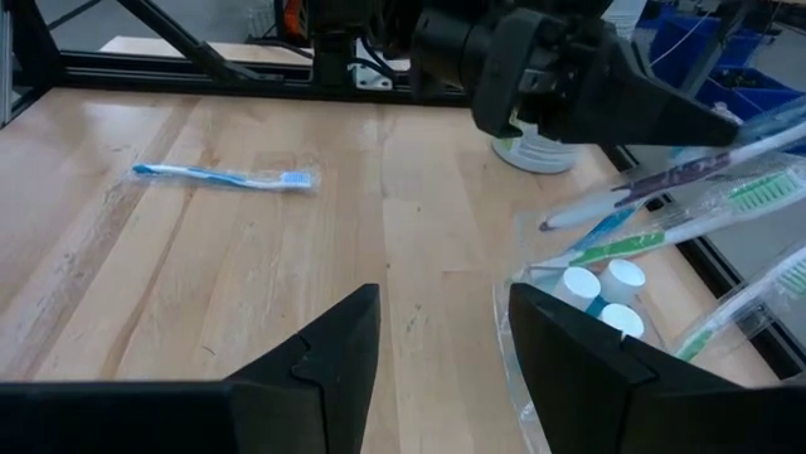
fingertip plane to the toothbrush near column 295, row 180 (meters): 0.314
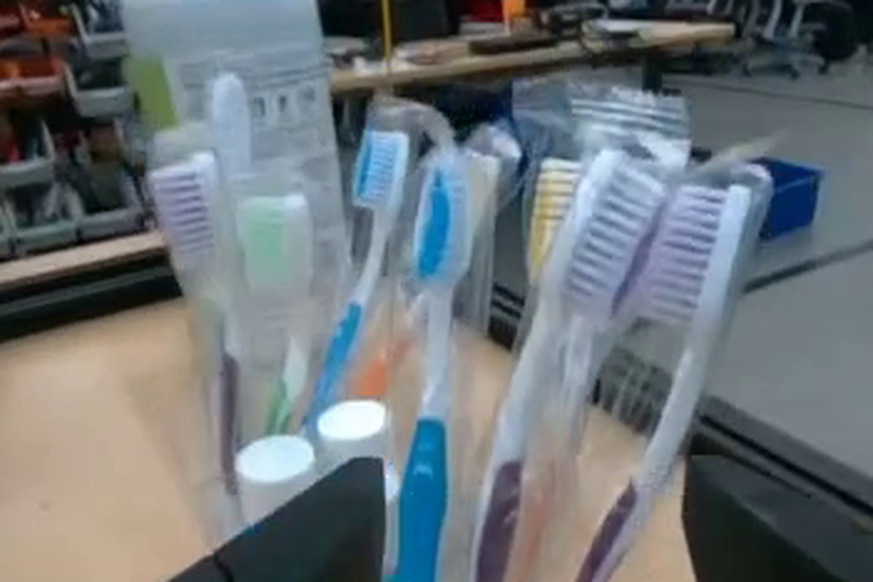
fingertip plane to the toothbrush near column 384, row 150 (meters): 0.199
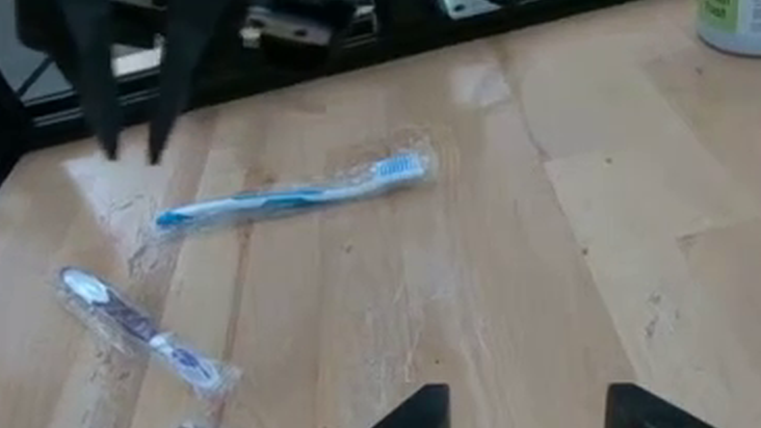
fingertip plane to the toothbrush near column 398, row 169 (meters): 0.330
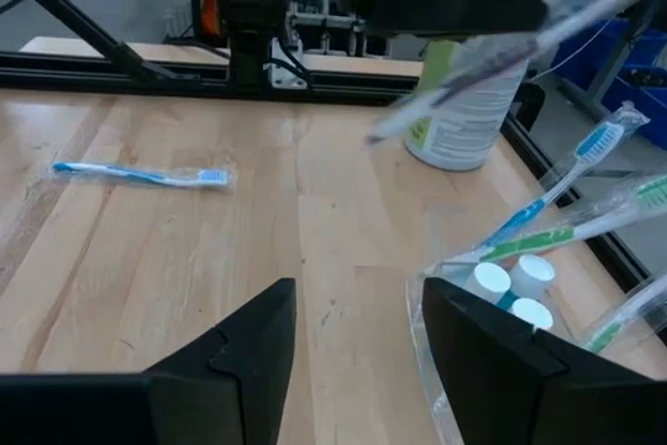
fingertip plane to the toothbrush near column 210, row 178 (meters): 0.313
